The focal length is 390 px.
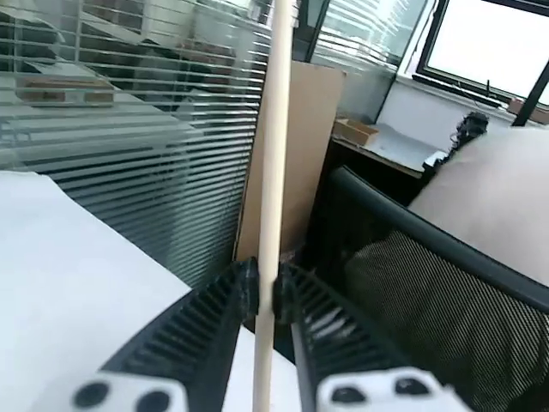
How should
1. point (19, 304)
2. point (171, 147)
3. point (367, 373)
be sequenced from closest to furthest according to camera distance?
point (367, 373)
point (19, 304)
point (171, 147)

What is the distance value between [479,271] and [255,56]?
85.7 cm

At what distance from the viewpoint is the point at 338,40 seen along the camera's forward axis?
1.394 metres

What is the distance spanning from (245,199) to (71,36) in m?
0.590

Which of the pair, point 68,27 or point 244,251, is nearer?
point 68,27

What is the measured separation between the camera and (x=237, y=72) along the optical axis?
41.30 inches

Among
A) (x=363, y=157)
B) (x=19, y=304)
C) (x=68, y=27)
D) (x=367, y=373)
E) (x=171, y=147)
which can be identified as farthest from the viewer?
(x=363, y=157)

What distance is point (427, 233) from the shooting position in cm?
47.3

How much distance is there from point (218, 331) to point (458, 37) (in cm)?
216.6

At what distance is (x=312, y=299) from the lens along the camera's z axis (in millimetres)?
109

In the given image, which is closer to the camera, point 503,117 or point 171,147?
point 171,147

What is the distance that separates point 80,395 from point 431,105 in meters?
2.098

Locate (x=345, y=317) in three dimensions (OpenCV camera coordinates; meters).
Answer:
(0.016, 0.029, 0.102)

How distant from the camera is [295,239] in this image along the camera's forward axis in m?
1.481

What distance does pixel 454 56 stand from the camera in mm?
1919

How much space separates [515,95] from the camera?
183.8cm

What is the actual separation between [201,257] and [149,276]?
73.2cm

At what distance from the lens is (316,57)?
1.330 meters

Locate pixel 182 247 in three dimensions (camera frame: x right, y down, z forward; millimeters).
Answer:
(-295, 121, 1131)

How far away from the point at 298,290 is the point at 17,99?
752mm

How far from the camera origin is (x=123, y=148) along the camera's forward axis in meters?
0.862

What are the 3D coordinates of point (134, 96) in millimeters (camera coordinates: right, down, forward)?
(-323, -238, 841)

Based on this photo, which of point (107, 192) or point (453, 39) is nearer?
point (107, 192)
